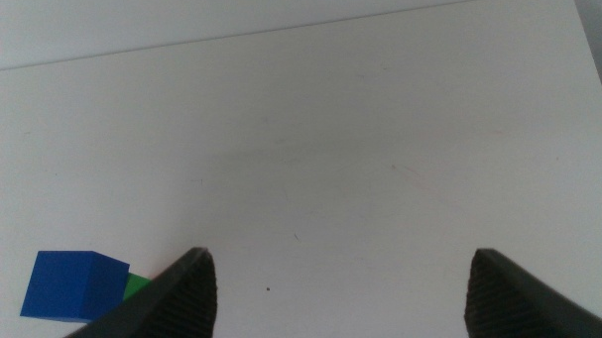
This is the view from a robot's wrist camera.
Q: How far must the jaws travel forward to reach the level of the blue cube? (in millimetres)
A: About 202mm
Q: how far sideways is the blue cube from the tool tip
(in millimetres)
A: 202mm to the left
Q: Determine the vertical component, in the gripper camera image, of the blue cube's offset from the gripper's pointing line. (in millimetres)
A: 147mm down
